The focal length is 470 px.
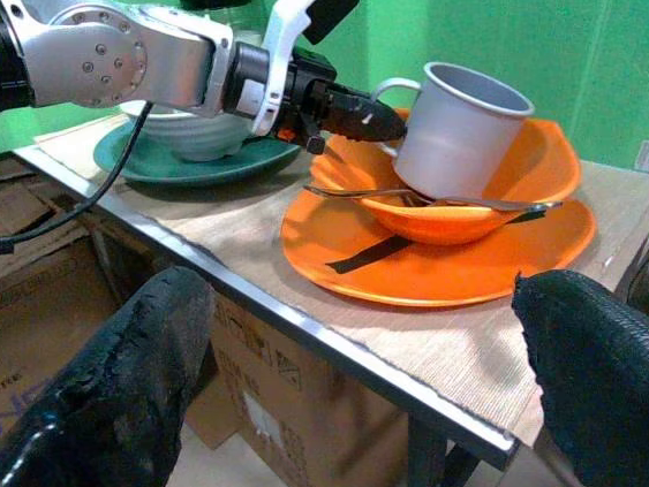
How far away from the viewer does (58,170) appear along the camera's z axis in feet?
1.799

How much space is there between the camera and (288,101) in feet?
0.983

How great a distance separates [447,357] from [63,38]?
261 millimetres

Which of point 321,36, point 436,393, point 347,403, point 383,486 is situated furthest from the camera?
point 383,486

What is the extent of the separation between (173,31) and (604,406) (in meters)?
0.275

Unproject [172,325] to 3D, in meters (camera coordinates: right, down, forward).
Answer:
(-0.026, 0.014, 0.082)

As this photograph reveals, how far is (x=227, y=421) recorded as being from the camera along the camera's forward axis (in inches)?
37.93

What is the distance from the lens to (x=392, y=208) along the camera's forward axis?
0.279m

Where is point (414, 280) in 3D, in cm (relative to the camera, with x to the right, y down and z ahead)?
(6.0, 2.4, 30.8)

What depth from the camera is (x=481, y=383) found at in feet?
0.806

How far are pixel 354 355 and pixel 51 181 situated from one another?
1.504 feet

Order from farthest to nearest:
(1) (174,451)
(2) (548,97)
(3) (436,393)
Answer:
(2) (548,97) > (3) (436,393) > (1) (174,451)

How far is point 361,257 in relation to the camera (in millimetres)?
332

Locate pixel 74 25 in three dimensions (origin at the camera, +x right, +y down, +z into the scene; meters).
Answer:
(-0.124, -0.108, 0.237)

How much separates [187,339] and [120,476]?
1.09 inches

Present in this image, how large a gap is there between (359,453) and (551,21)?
61.4 centimetres

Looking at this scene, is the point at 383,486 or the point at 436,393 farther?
the point at 383,486

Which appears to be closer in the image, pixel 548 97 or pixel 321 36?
pixel 321 36

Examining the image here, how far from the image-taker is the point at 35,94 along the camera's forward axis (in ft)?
0.800

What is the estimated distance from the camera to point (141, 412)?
0.221ft

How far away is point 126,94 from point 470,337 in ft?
0.804

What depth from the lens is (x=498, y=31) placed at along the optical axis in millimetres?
454

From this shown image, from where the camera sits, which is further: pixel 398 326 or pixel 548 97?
pixel 548 97
